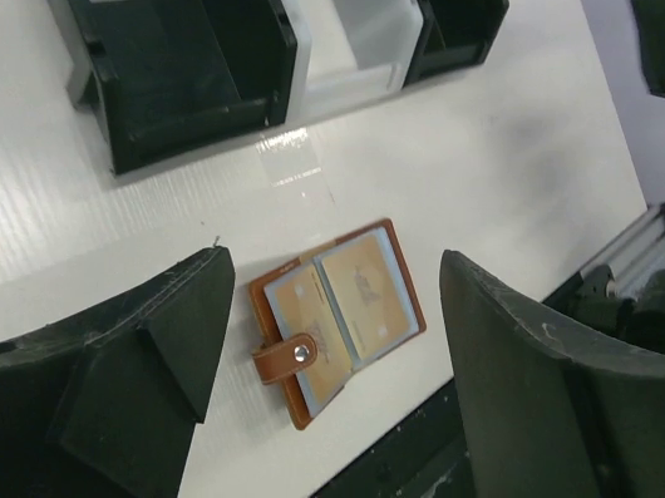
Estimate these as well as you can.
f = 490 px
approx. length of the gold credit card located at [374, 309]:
9.1 centimeters
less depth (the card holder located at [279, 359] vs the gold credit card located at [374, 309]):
The card holder
